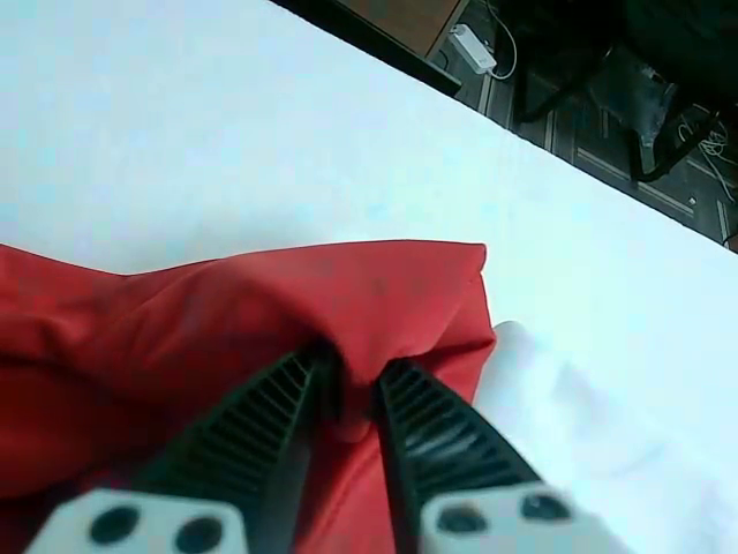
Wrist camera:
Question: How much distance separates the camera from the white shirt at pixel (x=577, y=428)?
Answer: 20.1 cm.

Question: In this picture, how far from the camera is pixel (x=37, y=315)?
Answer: 17.0 cm.

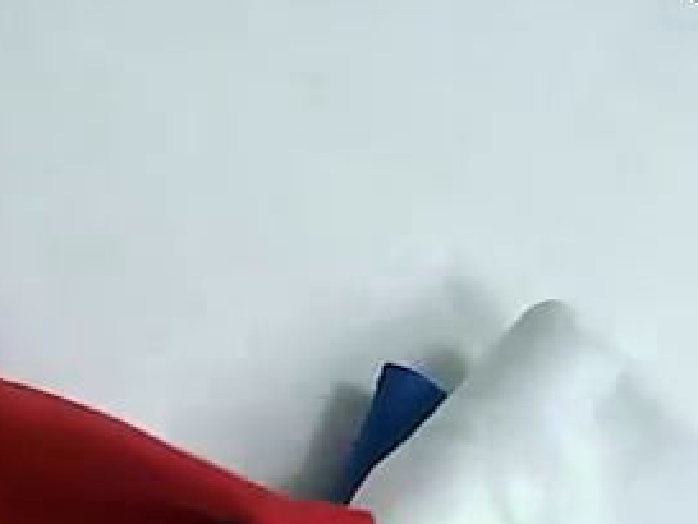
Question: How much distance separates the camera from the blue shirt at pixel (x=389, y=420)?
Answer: 29.9 cm.

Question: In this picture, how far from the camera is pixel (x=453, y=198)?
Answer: 35.6 cm.

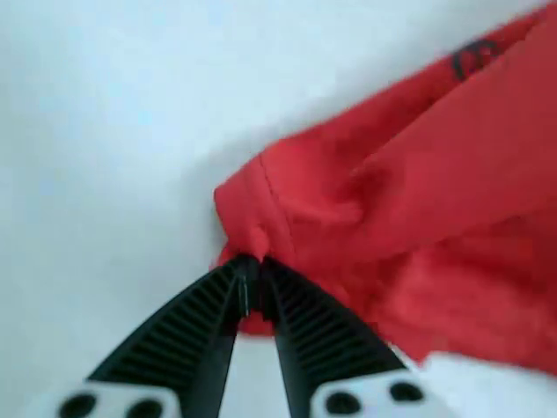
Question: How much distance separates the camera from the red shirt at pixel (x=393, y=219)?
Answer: 13.3 cm.

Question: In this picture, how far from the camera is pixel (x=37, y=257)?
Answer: 16.2 cm.

